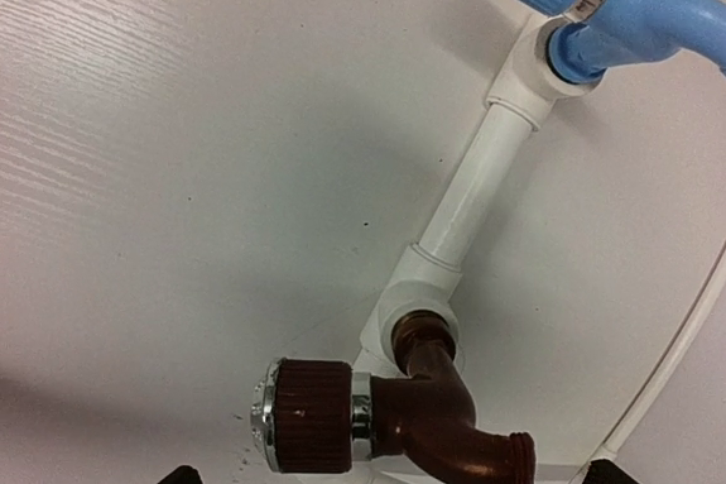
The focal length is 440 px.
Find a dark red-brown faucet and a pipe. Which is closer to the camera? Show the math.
Dark red-brown faucet: pixel (320, 415), depth ≈ 12.1 cm
Pipe: pixel (462, 210), depth ≈ 22.0 cm
Comparison: 12.1 < 22.0
Closer: dark red-brown faucet
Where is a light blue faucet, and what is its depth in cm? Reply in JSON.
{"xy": [631, 19], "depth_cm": 10.0}
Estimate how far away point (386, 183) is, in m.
0.22
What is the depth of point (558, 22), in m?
0.16
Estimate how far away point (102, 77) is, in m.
0.15
